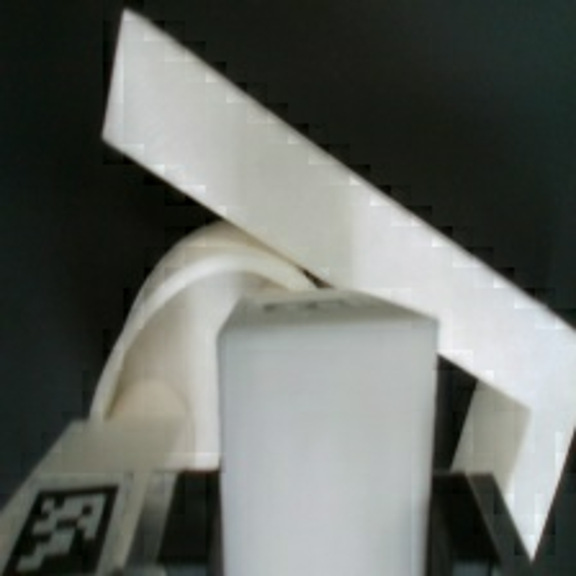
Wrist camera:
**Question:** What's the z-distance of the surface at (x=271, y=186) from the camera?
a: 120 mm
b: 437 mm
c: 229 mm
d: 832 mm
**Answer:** a: 120 mm

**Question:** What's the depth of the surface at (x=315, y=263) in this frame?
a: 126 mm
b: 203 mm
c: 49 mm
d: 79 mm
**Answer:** a: 126 mm

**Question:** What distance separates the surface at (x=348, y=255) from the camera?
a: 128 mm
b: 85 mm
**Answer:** a: 128 mm

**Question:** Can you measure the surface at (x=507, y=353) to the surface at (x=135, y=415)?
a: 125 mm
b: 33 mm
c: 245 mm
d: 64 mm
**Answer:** a: 125 mm

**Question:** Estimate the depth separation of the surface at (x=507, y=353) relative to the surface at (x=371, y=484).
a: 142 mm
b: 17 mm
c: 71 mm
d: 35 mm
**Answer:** c: 71 mm

